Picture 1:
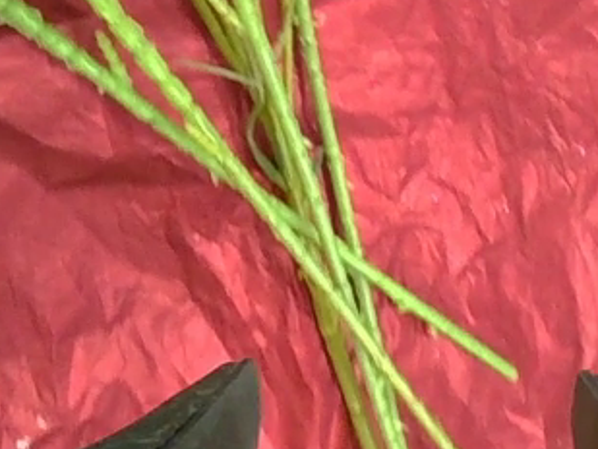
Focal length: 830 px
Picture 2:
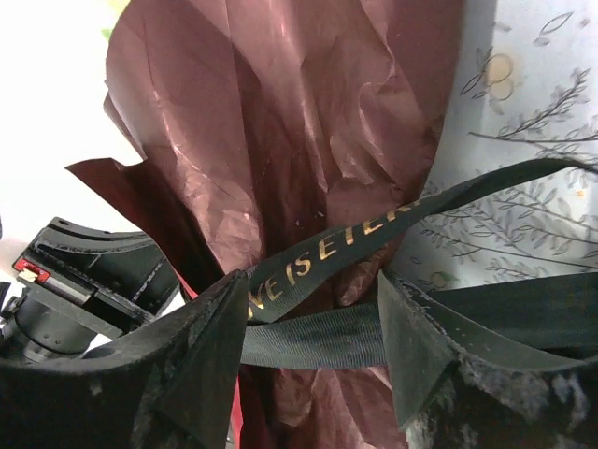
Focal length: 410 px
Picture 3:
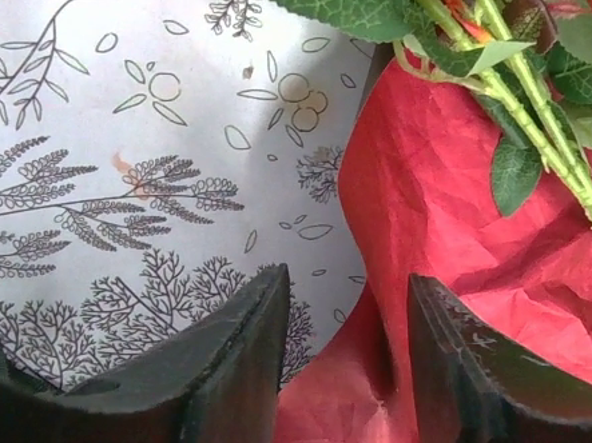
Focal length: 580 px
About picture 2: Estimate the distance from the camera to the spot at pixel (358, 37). The range from the camera to the spot at pixel (358, 37) is 132 mm.
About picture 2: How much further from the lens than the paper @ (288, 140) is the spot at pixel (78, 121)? The spot at pixel (78, 121) is farther from the camera than the paper @ (288, 140) by 451 mm.
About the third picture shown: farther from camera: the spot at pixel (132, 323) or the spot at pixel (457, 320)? Looking at the spot at pixel (132, 323) and the spot at pixel (457, 320), the one further back is the spot at pixel (132, 323).
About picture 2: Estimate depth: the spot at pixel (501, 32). The camera is separated from the spot at pixel (501, 32) by 142 mm.
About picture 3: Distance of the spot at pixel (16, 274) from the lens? The depth of the spot at pixel (16, 274) is 161 mm.
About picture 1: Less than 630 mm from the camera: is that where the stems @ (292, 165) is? yep
